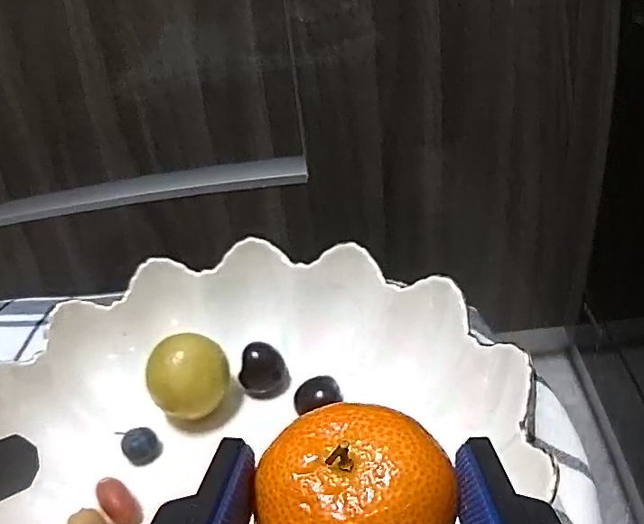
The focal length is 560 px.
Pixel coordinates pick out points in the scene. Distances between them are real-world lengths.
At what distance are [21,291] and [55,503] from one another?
702 millimetres

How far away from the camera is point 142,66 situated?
0.649 meters

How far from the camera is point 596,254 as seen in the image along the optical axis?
2.437 feet

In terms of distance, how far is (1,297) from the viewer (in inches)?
33.65

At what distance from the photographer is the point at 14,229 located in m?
0.774

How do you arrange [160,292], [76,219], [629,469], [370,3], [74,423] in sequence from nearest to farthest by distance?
[74,423], [160,292], [370,3], [629,469], [76,219]

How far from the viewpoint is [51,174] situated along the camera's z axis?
73.2 cm

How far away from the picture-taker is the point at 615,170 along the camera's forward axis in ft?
2.112

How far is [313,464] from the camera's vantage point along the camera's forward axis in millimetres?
103

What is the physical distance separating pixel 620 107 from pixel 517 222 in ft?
0.778

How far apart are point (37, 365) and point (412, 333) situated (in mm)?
213

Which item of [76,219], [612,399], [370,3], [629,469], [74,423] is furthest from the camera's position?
[76,219]

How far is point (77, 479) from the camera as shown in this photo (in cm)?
27.1

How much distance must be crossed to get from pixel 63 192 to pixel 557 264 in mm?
755

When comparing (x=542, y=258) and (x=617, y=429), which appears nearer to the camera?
(x=617, y=429)

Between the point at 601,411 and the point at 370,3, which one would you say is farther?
the point at 601,411

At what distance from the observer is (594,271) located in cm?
75.5

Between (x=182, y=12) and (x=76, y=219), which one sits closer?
(x=182, y=12)

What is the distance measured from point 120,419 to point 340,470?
0.244 meters

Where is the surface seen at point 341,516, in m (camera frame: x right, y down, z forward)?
(0.003, 0.046, 0.095)

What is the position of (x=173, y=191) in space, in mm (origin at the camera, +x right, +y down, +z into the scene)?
(-204, -99, 745)

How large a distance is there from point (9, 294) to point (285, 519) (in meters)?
0.918

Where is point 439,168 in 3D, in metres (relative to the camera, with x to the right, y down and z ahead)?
(0.156, -0.127, 0.730)
